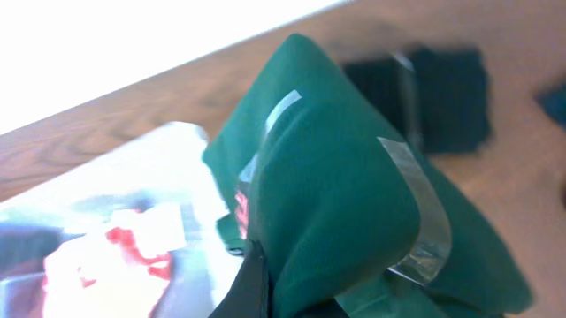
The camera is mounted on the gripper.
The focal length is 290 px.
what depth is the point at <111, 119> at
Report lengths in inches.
About 22.3 inches.
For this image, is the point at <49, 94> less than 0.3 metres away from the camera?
Nope.
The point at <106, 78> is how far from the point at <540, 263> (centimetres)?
About 69.8 centimetres.
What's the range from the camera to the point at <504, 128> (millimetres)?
About 345 millimetres.
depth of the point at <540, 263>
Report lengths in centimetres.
About 30.1 centimetres.
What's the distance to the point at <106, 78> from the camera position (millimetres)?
About 536 millimetres.
